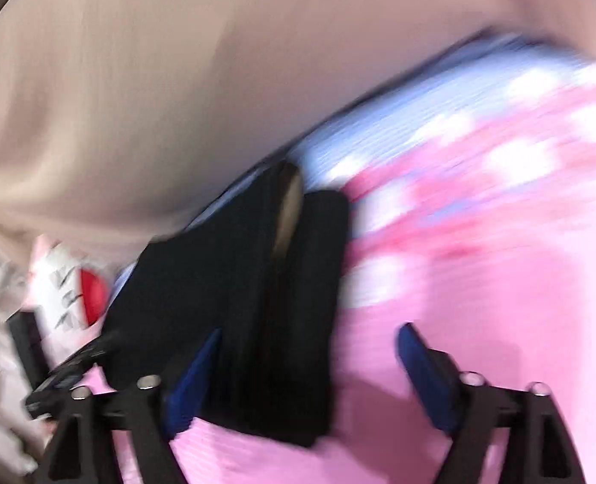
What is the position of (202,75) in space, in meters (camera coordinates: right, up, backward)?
(-0.077, 0.132, -0.171)

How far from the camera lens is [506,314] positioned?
8.2 cm

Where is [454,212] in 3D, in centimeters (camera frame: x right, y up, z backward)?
(8.2, 1.6, -12.2)

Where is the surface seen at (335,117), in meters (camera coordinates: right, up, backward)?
(0.037, 0.126, -0.247)

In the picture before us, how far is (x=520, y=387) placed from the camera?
0.204 feet

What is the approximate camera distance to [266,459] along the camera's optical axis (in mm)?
111

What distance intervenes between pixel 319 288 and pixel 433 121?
0.143m

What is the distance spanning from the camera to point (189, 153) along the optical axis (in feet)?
0.835

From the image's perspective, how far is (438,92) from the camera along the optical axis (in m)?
0.167

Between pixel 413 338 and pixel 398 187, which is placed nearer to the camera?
pixel 413 338

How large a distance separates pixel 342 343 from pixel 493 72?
0.759ft

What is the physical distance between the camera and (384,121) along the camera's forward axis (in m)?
0.197

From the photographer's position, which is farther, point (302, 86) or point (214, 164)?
point (214, 164)

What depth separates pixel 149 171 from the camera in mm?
266

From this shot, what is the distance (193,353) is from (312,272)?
80mm

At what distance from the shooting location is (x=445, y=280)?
110 millimetres

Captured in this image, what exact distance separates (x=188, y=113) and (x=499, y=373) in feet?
0.901

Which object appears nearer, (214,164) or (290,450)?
(290,450)

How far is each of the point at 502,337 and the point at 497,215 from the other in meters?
0.060

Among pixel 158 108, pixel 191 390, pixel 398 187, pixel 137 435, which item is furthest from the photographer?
pixel 158 108

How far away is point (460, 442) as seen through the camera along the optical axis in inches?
1.58

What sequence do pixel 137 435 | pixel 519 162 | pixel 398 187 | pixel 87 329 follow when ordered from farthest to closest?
pixel 87 329, pixel 398 187, pixel 519 162, pixel 137 435

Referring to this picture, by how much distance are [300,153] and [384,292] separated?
7.09 inches
